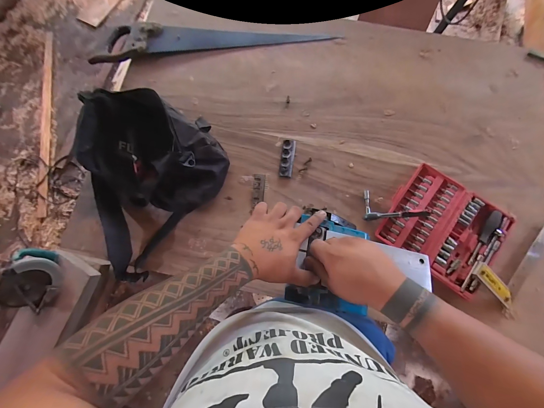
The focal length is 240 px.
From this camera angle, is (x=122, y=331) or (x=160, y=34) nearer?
(x=122, y=331)

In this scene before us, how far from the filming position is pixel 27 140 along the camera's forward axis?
143.5 cm

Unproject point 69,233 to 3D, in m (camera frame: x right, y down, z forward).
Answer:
(-0.505, 0.072, 0.600)

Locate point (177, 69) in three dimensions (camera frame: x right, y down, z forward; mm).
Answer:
(-280, -400, 714)

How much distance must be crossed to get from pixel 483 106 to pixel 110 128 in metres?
0.978

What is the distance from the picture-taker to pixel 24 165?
4.589ft

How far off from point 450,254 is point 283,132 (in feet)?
1.695

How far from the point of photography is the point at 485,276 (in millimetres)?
553

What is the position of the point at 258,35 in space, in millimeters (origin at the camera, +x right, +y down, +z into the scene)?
(-42, -503, 718)

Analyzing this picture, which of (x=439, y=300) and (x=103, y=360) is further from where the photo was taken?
(x=439, y=300)

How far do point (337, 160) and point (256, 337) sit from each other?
19.13 inches

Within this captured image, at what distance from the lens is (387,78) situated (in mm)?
695

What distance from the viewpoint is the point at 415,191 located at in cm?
62.1

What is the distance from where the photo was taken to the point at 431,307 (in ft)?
0.994

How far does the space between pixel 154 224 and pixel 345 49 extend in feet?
2.435

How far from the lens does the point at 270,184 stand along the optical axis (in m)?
0.634

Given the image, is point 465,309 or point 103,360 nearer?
point 103,360

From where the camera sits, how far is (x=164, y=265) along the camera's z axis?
1.912ft

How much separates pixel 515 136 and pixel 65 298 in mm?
1691

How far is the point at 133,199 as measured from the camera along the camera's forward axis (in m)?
0.597

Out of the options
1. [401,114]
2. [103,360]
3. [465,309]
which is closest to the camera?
[103,360]

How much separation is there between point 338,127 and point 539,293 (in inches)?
25.31

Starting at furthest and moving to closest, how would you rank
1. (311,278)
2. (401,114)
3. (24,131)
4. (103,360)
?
1. (24,131)
2. (401,114)
3. (311,278)
4. (103,360)
